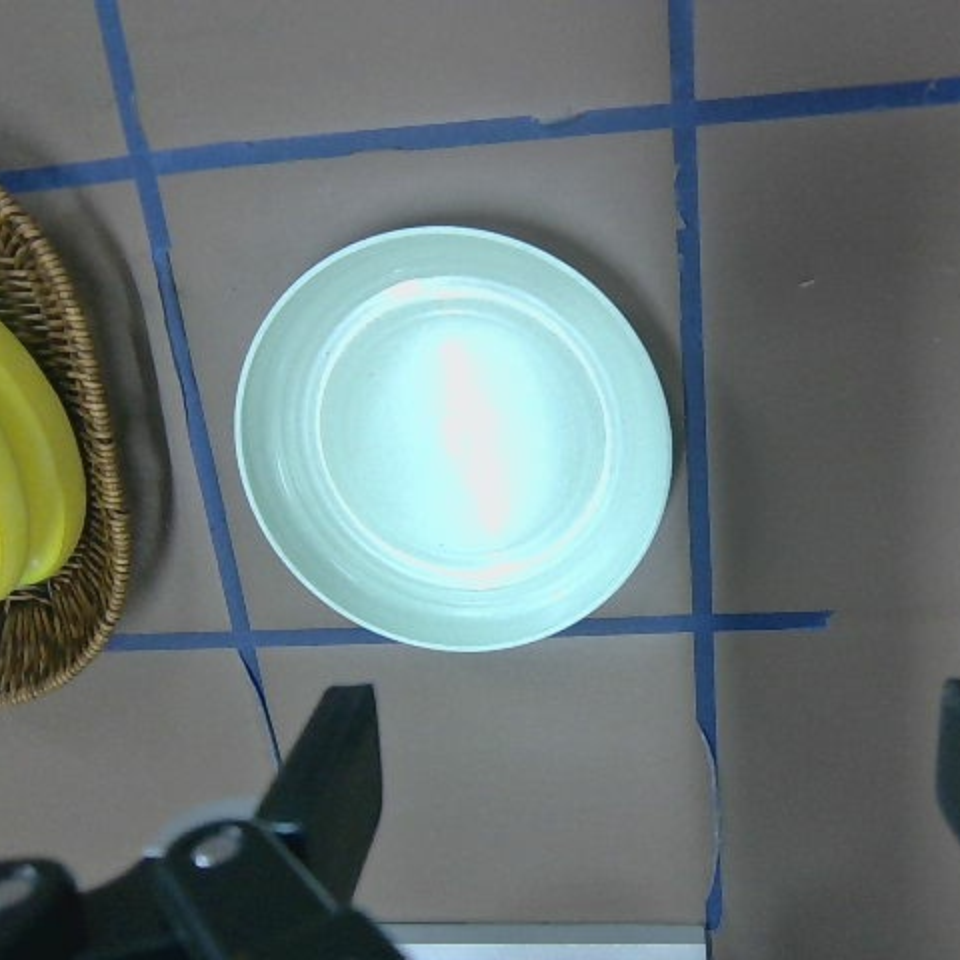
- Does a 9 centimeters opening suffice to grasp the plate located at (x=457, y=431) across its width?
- no
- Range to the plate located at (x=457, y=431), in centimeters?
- It's roughly 43.2 centimeters from the lens.
